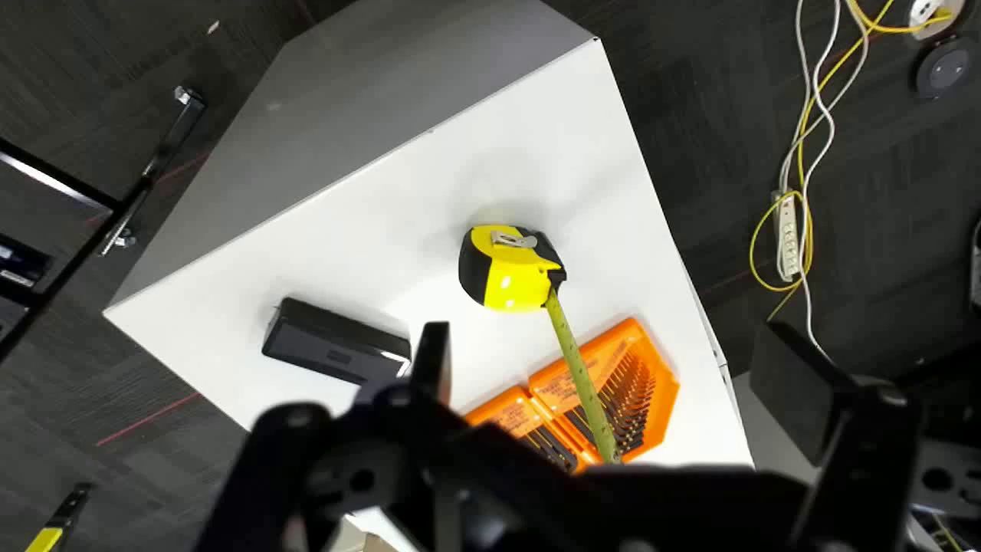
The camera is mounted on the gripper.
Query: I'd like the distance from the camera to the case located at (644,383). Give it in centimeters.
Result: Around 59.8 centimeters.
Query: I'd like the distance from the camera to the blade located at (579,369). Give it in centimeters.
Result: Around 35.5 centimeters.
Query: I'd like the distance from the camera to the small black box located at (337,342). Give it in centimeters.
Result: Around 48.7 centimeters.
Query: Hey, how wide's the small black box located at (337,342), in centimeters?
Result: Around 5.5 centimeters.
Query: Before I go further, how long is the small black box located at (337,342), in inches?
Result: Around 4.7 inches.
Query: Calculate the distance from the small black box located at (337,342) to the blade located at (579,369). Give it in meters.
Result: Around 0.231 meters.
